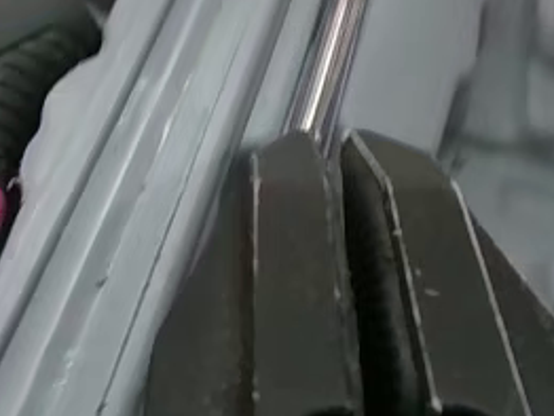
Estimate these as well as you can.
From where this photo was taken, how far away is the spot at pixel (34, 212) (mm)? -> 98mm
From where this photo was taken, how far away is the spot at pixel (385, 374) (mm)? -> 63mm
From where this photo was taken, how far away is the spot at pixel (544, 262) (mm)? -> 130mm
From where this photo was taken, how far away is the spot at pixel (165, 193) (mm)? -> 104mm
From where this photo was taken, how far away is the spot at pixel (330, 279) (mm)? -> 67mm
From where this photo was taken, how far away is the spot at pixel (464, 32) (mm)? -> 140mm
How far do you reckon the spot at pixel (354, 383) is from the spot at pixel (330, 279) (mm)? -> 10mm
